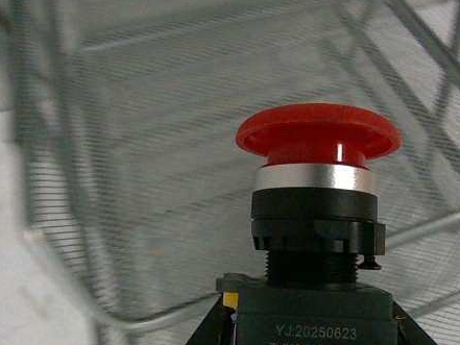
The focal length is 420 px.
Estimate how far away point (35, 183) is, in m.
0.199
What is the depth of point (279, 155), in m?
0.088
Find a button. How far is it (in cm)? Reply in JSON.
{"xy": [315, 142], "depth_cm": 8.5}
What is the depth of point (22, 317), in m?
0.320
